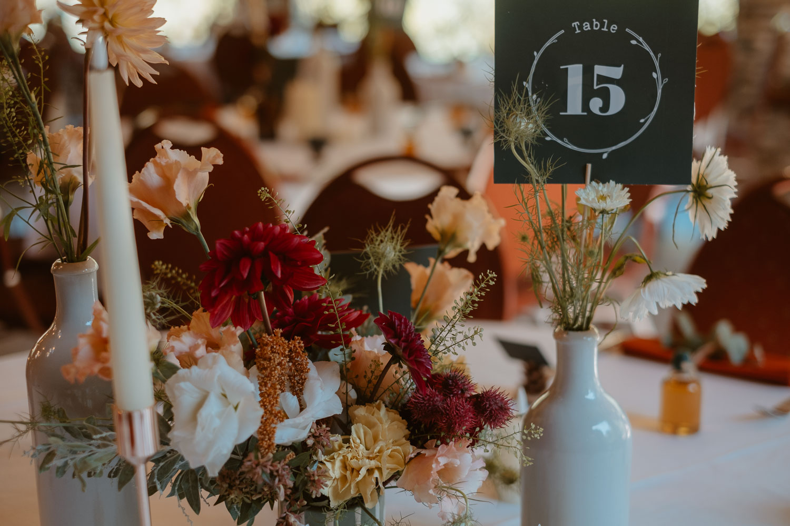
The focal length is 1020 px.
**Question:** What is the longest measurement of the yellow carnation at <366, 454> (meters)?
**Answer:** Around 0.077 meters

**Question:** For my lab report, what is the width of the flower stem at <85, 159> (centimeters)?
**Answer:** Around 0.5 centimeters

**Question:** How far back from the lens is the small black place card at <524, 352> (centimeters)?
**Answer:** Around 112.8 centimeters

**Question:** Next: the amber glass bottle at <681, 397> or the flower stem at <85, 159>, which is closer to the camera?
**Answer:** The flower stem

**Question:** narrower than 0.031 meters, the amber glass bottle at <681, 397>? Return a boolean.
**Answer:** False

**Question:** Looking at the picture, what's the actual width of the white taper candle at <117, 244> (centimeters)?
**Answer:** Around 1.9 centimeters

